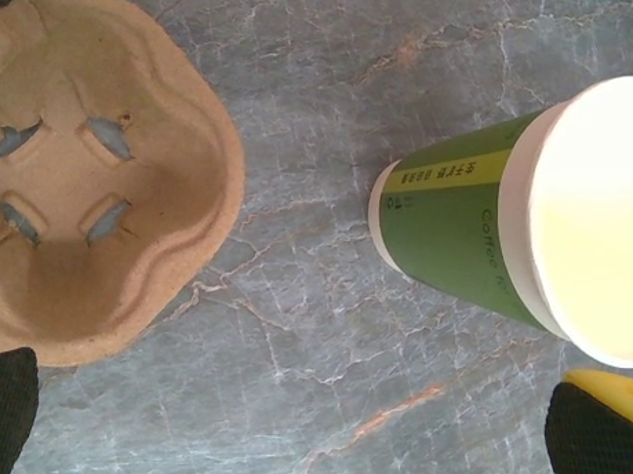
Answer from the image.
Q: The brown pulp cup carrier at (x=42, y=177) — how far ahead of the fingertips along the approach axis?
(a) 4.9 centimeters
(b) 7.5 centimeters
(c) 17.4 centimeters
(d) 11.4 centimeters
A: d
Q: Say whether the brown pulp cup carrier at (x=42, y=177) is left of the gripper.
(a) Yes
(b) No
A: a
